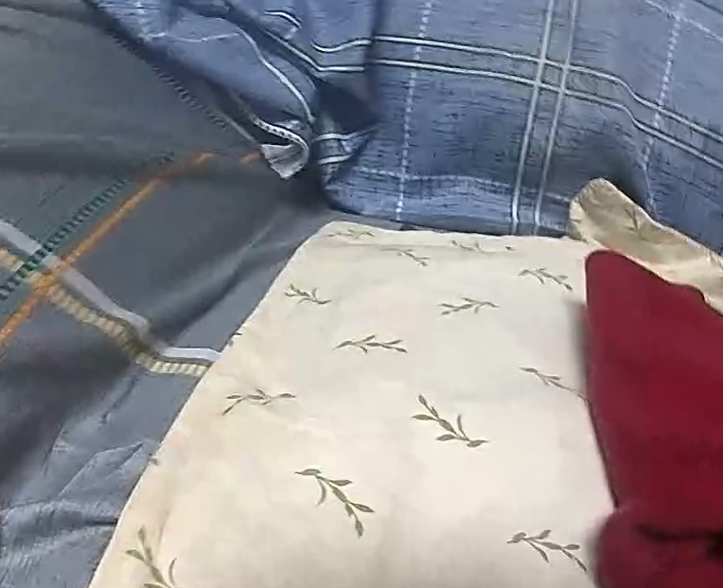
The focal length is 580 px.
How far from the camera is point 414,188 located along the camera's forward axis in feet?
1.206

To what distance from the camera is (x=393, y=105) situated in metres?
0.350

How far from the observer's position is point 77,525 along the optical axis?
5.86 inches

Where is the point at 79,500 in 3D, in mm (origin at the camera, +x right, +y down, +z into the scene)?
(-88, 60, 156)

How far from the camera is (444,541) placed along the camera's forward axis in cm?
15.2

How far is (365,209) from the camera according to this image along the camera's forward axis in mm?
369

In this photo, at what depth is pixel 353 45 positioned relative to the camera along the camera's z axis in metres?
0.316

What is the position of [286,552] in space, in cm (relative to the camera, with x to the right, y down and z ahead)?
(-2.0, 6.9, 14.4)

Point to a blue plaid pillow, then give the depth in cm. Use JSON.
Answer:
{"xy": [671, 33], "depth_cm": 29.8}

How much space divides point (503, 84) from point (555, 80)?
3.1 cm

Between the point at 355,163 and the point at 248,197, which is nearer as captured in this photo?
the point at 248,197

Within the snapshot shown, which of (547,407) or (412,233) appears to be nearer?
(547,407)

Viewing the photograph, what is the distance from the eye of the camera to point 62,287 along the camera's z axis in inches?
7.47

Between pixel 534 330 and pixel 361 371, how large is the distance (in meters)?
0.082

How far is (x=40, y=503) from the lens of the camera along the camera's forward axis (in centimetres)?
15.3

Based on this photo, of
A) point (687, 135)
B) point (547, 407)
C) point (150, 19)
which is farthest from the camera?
point (687, 135)

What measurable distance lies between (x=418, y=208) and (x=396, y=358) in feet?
0.558
